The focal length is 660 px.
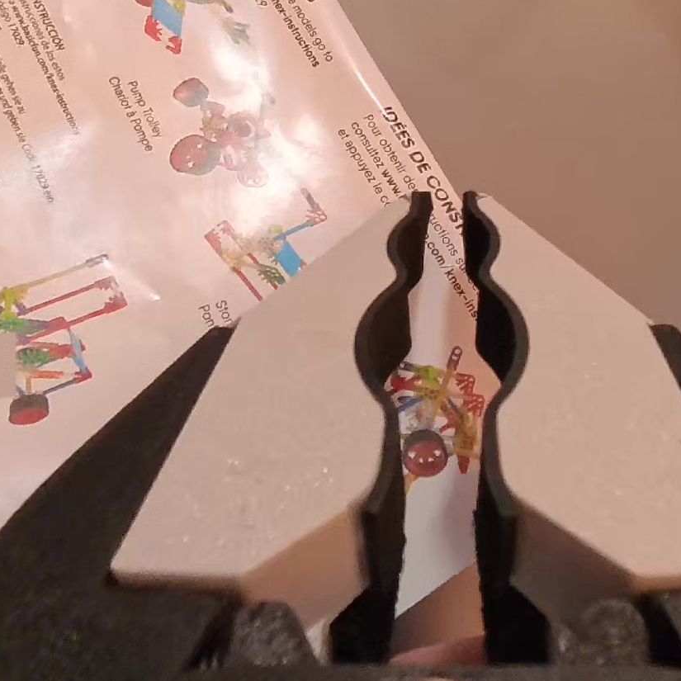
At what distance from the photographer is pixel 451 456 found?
0.552ft

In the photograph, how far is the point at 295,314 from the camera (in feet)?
0.323

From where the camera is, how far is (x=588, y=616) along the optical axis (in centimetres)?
6.0

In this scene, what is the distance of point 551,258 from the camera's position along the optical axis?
104 mm

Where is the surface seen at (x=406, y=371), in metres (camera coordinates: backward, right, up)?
(-0.172, 0.019, -0.007)

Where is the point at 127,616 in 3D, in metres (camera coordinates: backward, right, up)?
(-0.067, -0.018, -0.024)

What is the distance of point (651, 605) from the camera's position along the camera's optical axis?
61mm

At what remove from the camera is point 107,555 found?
0.072 metres

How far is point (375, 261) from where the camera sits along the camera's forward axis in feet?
0.353

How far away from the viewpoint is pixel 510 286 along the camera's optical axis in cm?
9.9

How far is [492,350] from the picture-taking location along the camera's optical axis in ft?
0.352
